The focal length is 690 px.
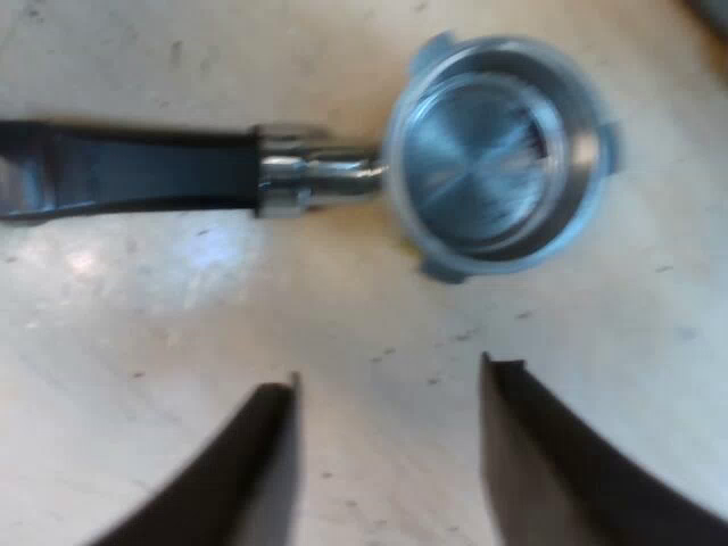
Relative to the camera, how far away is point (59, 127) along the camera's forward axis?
18.8cm

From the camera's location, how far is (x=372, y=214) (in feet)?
0.70

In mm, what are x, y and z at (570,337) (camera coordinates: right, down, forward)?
(64, 17, 226)

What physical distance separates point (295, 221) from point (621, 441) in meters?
0.13

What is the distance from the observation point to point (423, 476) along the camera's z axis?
0.23m

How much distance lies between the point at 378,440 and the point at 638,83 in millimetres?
138

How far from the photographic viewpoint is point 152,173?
0.18 meters

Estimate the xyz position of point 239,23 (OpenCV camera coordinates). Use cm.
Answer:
(-3.8, -7.4, 19.9)

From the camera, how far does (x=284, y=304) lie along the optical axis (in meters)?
0.21

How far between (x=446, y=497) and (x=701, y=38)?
16.5 cm

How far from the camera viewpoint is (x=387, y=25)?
0.20m

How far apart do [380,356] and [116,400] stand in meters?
0.08

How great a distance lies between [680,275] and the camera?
22.6 cm

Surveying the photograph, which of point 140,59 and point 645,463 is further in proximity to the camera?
point 645,463

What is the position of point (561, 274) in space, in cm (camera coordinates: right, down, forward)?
(6.0, -0.3, 22.2)

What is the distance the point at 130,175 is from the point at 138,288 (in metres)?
0.04

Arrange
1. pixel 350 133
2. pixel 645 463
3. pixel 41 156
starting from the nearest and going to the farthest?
pixel 41 156, pixel 350 133, pixel 645 463

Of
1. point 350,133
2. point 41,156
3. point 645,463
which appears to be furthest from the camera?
point 645,463

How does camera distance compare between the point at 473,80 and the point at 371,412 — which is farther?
the point at 371,412

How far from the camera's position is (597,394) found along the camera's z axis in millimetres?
230

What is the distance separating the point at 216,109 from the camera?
20.2 cm

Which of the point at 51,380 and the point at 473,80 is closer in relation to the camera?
the point at 473,80

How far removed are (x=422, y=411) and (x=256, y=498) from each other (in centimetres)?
14.0
